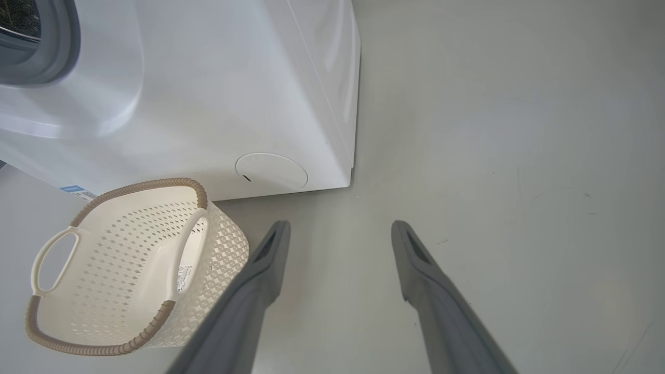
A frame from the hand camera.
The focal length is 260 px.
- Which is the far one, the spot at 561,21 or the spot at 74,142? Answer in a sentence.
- The spot at 561,21 is the more distant one.
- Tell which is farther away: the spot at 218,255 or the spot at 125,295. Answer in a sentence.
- The spot at 125,295 is further.
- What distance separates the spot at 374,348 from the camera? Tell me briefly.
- Maybe 0.283 m.
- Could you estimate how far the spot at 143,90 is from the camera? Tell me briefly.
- Somewhere near 0.255 m.
